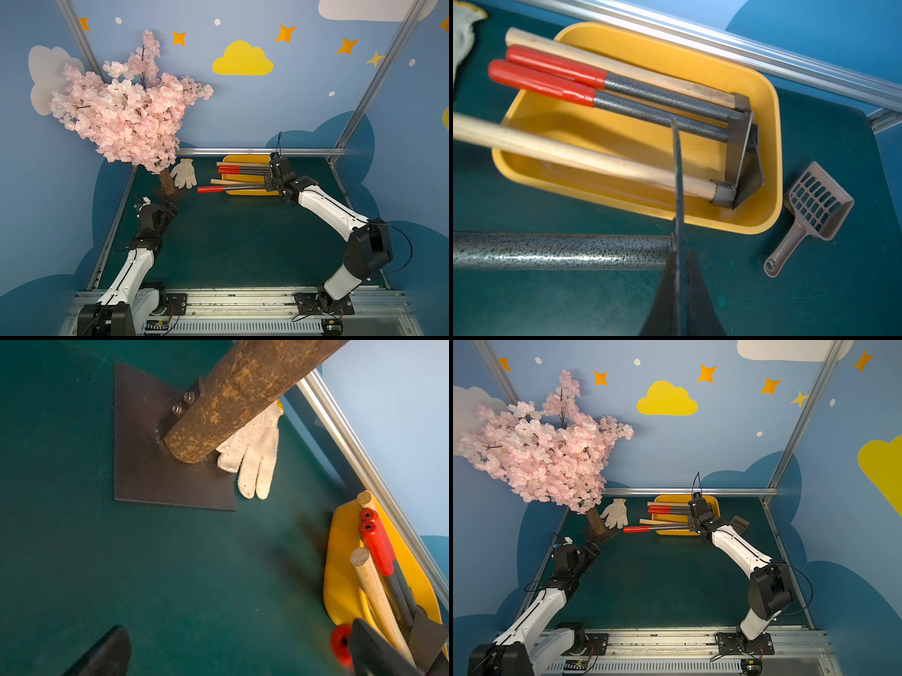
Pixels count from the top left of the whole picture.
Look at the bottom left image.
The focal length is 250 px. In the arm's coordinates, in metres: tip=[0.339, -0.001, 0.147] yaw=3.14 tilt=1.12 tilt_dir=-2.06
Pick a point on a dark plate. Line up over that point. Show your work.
Dark plate: pixel (148, 475)
Where the gripper would land: (112, 621)
Offset right in the picture ≈ 0.009 m
Offset up in the picture ≈ 0.115 m
Picture right, in the arm's axes = (cos(yaw), sin(yaw)) = (cos(3.14), sin(3.14)) = (-1.000, 0.002)
Picture up, in the arm's axes = (-sin(yaw), cos(yaw)) = (-0.002, -1.000)
Move = offset right × picture right + offset up × picture up = 0.009 × (-1.000, 0.002) + 0.115 × (-0.002, -1.000) = (-0.009, -0.115) m
Goal = tip + move = (0.339, -0.001) + (-0.009, -0.115) = (0.330, -0.116) m
Length of the move = √((-0.009)² + (-0.115)²) = 0.115 m
Lined up before moving (within 0.02 m)? 0.115 ≥ 0.02, so no
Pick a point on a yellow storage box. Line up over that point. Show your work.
Yellow storage box: pixel (339, 551)
Where the gripper would land: (112, 621)
Offset right in the picture ≈ 0.293 m
Offset up in the picture ≈ 0.080 m
Picture right, in the arm's axes = (cos(yaw), sin(yaw)) = (cos(3.14), sin(3.14)) = (-1.000, 0.002)
Picture up, in the arm's axes = (-sin(yaw), cos(yaw)) = (-0.002, -1.000)
Move = offset right × picture right + offset up × picture up = 0.293 × (-1.000, 0.002) + 0.080 × (-0.002, -1.000) = (-0.293, -0.079) m
Goal = tip + move = (0.339, -0.001) + (-0.293, -0.079) = (0.046, -0.080) m
Length of the move = √((-0.293)² + (-0.079)²) = 0.303 m
Lined up before moving (within 0.02 m)? 0.303 ≥ 0.02, so no
